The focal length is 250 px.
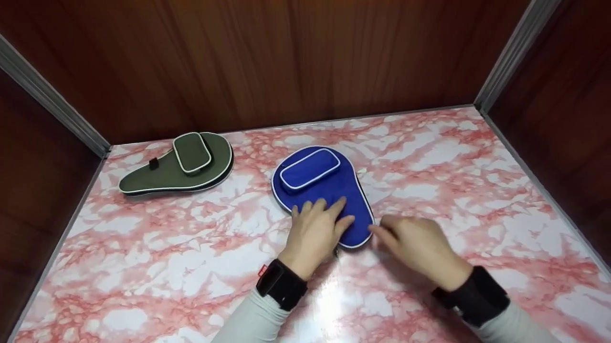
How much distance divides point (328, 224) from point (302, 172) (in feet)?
0.549

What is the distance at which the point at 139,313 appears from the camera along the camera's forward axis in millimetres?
480

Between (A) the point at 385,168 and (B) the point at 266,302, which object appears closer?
(B) the point at 266,302

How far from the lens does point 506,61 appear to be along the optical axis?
669 mm

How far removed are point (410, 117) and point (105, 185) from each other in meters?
0.876

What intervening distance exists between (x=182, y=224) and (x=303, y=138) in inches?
15.20

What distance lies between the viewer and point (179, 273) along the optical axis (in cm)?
52.0

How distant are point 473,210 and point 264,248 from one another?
0.465 m

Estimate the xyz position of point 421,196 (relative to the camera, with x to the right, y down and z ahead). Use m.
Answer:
(0.281, 0.052, 0.585)

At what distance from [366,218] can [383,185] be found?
0.136 m

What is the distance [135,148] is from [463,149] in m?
0.927

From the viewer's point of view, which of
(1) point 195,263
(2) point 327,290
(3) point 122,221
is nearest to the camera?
(2) point 327,290

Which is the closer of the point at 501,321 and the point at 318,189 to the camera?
the point at 501,321

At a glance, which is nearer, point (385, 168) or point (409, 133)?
point (385, 168)

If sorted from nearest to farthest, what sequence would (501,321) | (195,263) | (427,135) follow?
(501,321), (195,263), (427,135)

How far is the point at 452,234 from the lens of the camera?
52.6 centimetres

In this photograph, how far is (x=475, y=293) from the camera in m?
0.350

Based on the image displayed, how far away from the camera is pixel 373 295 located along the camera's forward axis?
18.36 inches

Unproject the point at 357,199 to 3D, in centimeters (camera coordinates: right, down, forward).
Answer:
(12.1, 5.4, 53.8)

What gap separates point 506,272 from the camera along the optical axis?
473mm

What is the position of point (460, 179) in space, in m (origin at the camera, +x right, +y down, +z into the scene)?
(0.385, 0.013, 0.604)

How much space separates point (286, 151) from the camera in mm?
704

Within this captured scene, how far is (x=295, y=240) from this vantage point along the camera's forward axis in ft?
1.425
